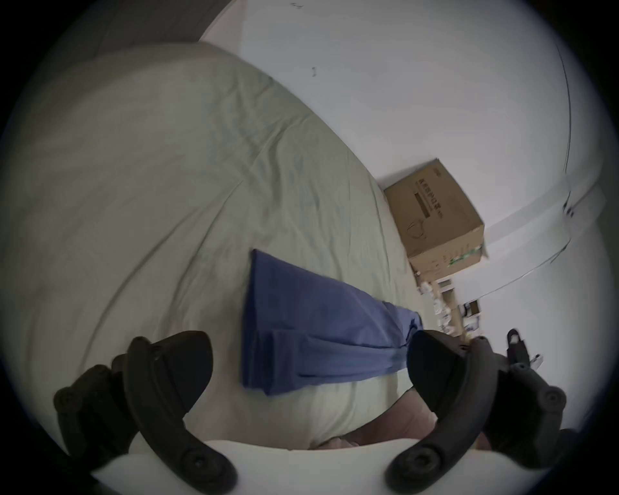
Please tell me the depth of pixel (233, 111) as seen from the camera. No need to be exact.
From the lens, pixel (233, 111) is about 11 inches away.
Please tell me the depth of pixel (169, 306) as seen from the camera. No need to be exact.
From the lens, pixel (169, 306) is about 4 inches away.
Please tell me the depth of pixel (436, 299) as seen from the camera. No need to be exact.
From the lens, pixel (436, 299) is about 35 inches away.
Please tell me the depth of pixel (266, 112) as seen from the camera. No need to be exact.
From the lens, pixel (266, 112) is about 15 inches away.
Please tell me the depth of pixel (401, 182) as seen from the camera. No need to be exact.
From the lens, pixel (401, 182) is about 46 inches away.
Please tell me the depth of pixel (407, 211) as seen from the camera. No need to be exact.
From the lens, pixel (407, 211) is about 42 inches away.
